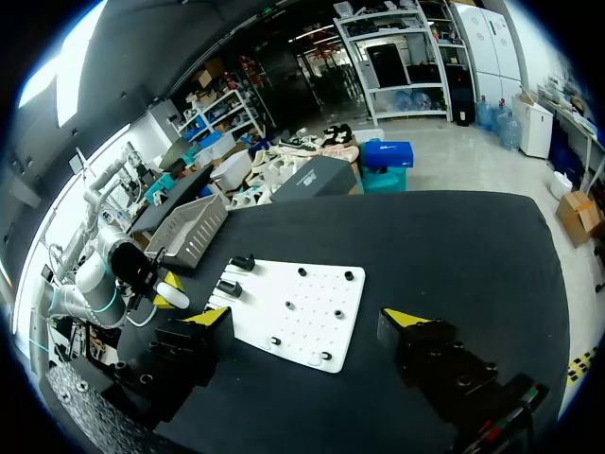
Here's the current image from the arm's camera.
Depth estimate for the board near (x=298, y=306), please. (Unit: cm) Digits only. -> 29.1
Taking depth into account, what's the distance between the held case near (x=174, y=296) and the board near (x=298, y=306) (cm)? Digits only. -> 18.9
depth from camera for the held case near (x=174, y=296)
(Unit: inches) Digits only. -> 9.2
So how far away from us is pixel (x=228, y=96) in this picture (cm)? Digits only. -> 267.7
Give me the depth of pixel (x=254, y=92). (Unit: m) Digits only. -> 2.755
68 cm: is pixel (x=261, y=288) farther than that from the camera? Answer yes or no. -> No.
